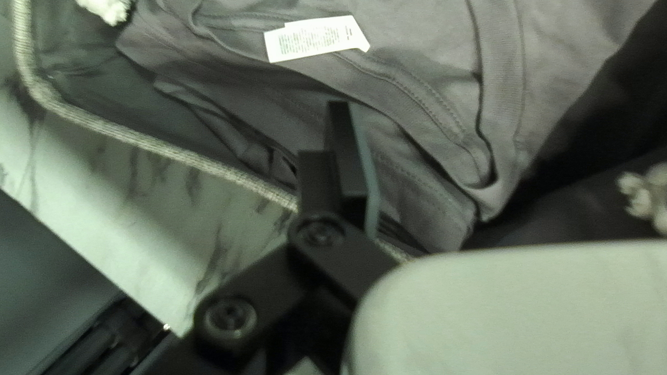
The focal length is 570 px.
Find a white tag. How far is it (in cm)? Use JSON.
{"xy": [309, 37], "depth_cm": 28.4}
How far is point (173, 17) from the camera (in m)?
0.303
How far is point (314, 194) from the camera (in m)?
0.119
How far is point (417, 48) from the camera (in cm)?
28.3
